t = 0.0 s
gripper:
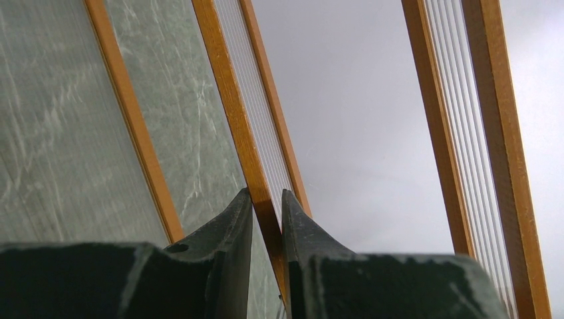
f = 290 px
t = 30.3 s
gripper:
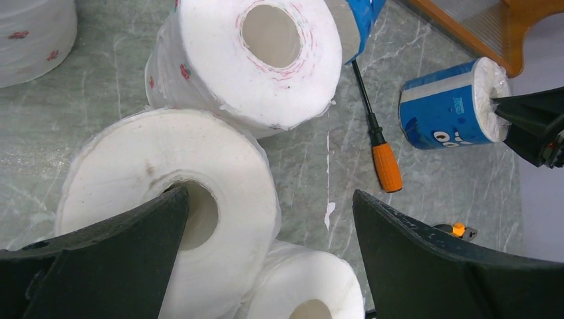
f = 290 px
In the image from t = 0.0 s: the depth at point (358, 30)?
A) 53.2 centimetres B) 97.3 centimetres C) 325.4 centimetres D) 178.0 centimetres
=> A) 53.2 centimetres
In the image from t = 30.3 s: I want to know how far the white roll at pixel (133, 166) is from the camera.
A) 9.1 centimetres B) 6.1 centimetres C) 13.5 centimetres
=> C) 13.5 centimetres
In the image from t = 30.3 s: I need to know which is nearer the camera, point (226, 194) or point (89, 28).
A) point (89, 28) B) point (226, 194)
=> B) point (226, 194)
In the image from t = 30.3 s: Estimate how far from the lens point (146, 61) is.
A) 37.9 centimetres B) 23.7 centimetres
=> B) 23.7 centimetres
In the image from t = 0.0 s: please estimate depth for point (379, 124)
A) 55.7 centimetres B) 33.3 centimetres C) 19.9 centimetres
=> A) 55.7 centimetres
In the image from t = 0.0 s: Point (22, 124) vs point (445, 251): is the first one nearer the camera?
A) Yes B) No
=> A) Yes
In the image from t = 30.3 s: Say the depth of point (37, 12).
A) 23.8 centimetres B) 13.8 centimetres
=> B) 13.8 centimetres
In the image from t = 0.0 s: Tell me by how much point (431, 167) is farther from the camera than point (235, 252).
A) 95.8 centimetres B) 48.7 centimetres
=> B) 48.7 centimetres
